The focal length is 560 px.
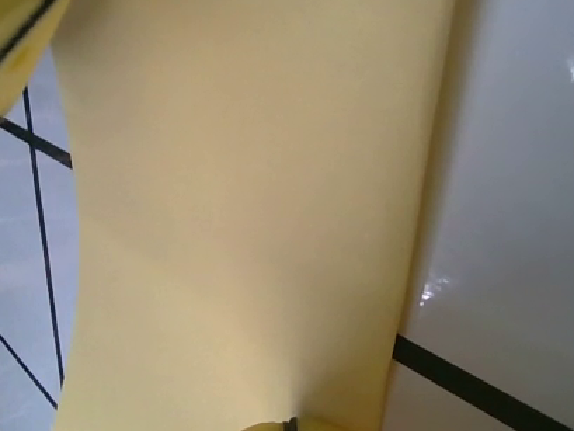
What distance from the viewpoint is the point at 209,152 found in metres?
0.095

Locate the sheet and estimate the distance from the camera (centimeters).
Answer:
[251, 184], 8.9 centimeters

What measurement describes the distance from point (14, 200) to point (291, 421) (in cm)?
13.0

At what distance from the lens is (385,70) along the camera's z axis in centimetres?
6.6

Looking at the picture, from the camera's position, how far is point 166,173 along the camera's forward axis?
107 mm

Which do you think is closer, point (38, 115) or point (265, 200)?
point (265, 200)

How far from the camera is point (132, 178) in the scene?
0.117 m

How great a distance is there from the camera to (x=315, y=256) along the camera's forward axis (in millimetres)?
82

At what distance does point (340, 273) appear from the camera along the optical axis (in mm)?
79

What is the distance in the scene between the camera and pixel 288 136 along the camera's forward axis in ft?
0.265

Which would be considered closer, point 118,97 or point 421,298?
point 421,298

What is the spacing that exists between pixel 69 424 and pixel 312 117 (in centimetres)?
15.7

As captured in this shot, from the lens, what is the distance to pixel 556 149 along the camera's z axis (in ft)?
0.178

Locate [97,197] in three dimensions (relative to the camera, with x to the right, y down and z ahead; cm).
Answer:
(-4.5, -0.4, 13.0)

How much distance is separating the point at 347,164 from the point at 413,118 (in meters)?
0.012

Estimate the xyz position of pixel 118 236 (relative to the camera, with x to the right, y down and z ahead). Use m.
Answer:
(-0.039, 0.005, 0.127)

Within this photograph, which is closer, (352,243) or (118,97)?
(352,243)
